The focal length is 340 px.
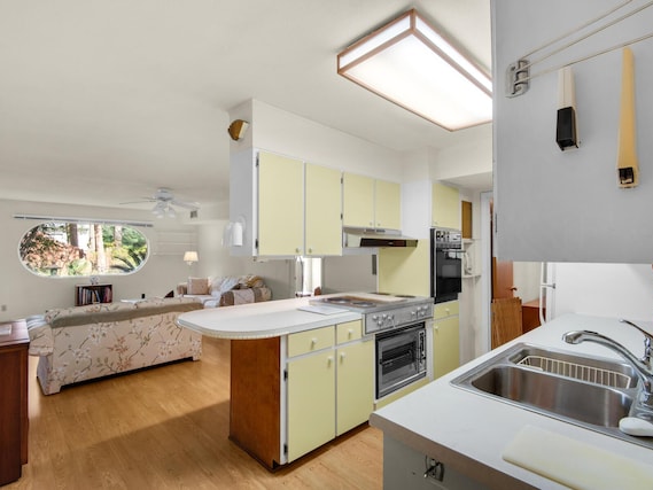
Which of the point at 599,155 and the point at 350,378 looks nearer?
the point at 599,155

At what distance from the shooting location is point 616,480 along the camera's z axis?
0.75 m

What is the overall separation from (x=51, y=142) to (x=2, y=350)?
2112mm

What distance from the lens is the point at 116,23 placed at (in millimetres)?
1494

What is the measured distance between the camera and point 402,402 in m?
1.12

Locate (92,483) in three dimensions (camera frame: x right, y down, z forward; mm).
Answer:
(-1404, 1429, 1973)

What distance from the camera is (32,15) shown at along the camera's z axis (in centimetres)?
143

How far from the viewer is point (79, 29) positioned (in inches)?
60.3

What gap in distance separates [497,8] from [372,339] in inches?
89.2

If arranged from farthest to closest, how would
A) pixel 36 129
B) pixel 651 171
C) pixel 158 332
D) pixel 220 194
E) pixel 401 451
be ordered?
pixel 220 194, pixel 158 332, pixel 36 129, pixel 401 451, pixel 651 171

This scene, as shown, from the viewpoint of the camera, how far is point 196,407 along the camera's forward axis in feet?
9.79

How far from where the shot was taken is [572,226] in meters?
0.68

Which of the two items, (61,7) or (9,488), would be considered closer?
(61,7)

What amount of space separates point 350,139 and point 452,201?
138cm

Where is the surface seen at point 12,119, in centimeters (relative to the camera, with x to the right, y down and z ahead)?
(-246, -98, 255)

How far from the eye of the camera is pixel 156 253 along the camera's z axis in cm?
807

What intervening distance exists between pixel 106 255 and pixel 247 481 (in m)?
7.24

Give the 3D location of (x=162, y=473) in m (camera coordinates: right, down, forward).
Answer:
(-1.03, 1.43, 2.08)

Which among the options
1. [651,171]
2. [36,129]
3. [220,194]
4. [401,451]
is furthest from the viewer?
[220,194]

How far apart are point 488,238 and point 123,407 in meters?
4.14

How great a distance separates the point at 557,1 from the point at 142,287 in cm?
870

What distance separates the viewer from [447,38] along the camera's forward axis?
1.61m

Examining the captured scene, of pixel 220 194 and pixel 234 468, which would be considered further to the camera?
pixel 220 194
